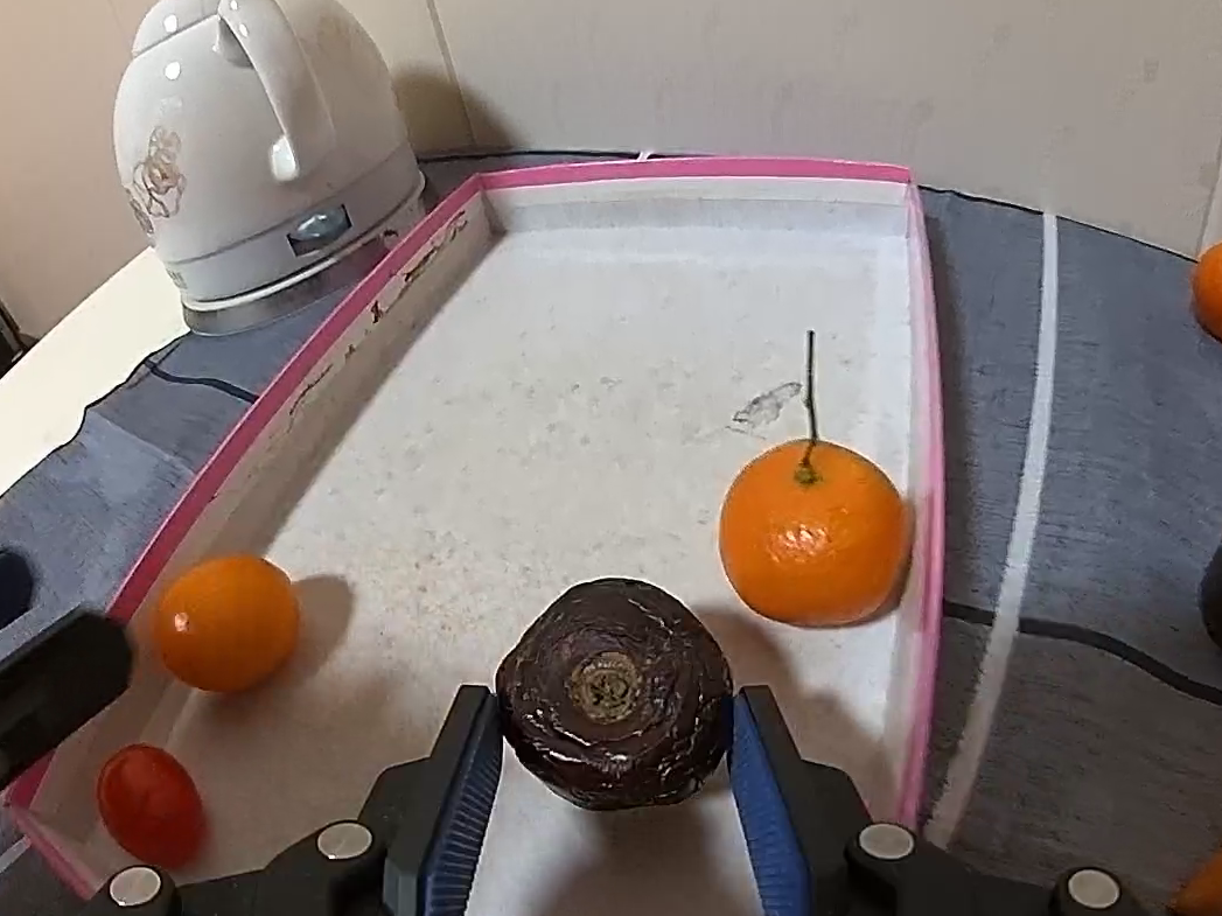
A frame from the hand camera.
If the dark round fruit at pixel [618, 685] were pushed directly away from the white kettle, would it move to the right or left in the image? right
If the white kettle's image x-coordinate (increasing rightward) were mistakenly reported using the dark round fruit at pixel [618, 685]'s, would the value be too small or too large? too large
